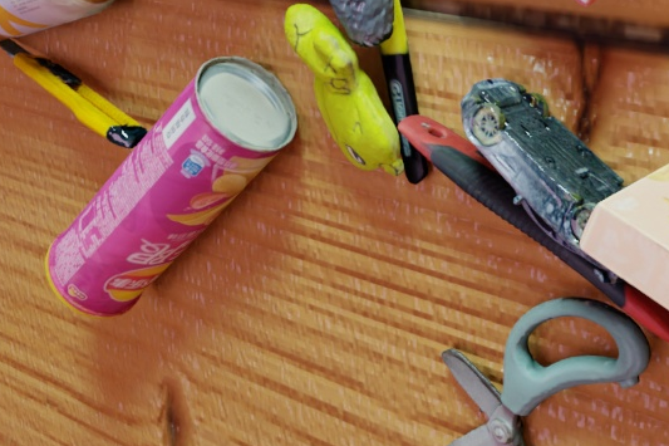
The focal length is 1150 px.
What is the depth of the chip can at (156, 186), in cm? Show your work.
Opposite edges: (275, 75), (59, 295)
Real size across the line of sight ≈ 19.7 cm
Apparent size = √((275 − 59)² + (295 − 75)²) = 308 px
Distance from the camera = focal length × real size / apparent size = 1150 × 19.7 / 308 = 73.6 cm
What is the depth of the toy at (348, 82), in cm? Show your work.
Opposite edges: (298, 3), (388, 173)
Real size across the line of sight ≈ 10.7 cm
Apparent size = √((388 − 298)² + (173 − 3)²) = 192 px
Distance from the camera = focal length × real size / apparent size = 1150 × 10.7 / 192 = 64.1 cm
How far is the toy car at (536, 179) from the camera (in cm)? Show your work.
Opposite edges: (469, 90), (591, 213)
Real size across the line of sight ≈ 8.5 cm
Apparent size = √((591 − 469)² + (213 − 90)²) = 173 px
Distance from the camera = focal length × real size / apparent size = 1150 × 8.5 / 173 = 56.5 cm
